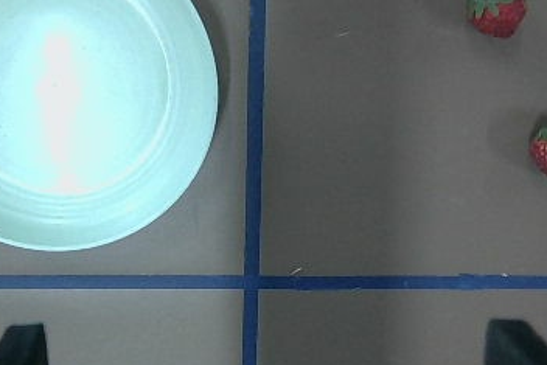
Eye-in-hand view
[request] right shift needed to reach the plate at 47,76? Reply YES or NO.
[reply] NO
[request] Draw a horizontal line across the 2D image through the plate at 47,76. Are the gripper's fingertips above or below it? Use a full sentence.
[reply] The gripper's fingertips appear below the plate at 47,76 in the 2D image.
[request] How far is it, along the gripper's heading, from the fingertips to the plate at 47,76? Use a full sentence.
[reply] The plate at 47,76 lies ahead of the gripper tips, along the gripper axis, by 287 mm.
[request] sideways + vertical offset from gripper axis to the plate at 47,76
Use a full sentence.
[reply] In the gripper frame, pointing the fingers straight at the plate at 47,76 calls for a shift of 117 mm left and 29 mm up.
